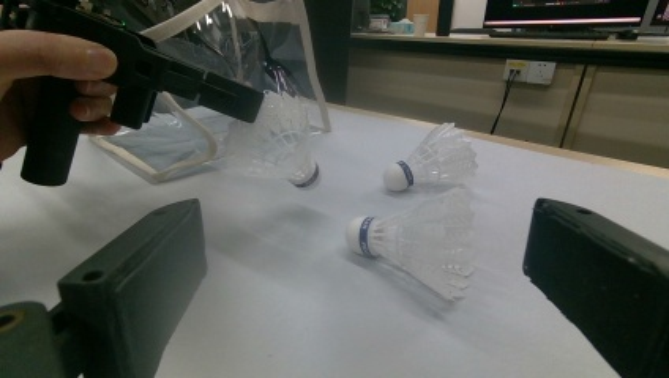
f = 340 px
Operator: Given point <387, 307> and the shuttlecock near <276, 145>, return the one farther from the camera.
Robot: The shuttlecock near <276, 145>.
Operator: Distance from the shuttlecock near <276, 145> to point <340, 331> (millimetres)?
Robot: Approximately 135 millimetres.
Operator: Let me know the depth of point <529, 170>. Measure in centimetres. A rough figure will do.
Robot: 36 centimetres, roughly.
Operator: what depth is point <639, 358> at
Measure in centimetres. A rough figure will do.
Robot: Approximately 6 centimetres.
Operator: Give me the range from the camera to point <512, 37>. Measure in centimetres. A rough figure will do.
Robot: Its depth is about 138 centimetres.
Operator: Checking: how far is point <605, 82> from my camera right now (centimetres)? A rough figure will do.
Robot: 120 centimetres.
